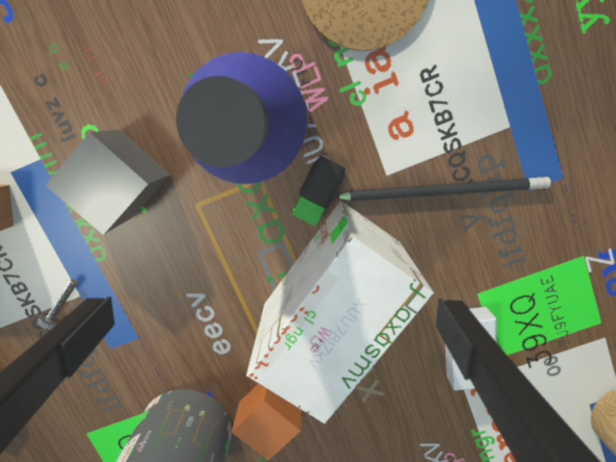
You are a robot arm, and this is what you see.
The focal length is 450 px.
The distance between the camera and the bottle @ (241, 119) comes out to 0.15m.
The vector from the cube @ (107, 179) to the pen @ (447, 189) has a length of 0.22m.
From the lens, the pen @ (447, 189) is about 0.31m away.
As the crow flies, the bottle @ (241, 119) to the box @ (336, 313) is 0.13m.
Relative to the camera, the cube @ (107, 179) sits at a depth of 0.28m.
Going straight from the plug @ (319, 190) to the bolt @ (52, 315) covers 0.22m.
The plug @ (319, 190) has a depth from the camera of 0.31m.
